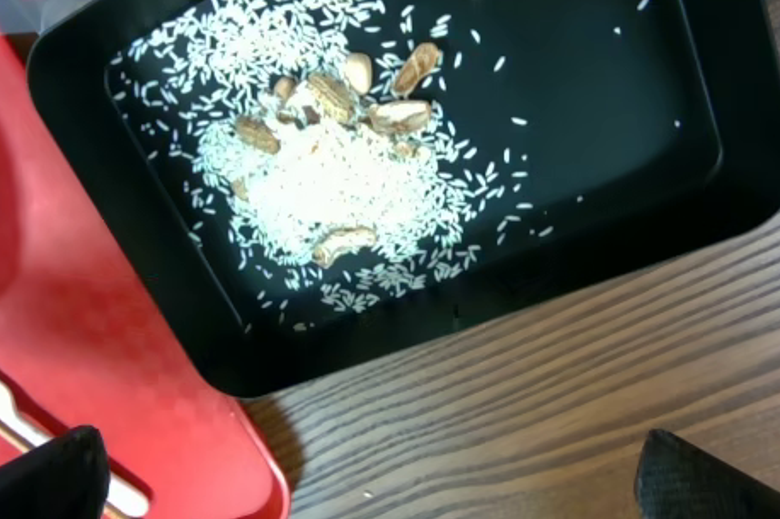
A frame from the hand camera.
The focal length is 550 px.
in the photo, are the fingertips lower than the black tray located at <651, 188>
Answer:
yes
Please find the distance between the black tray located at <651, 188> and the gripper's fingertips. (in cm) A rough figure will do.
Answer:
approximately 21 centimeters
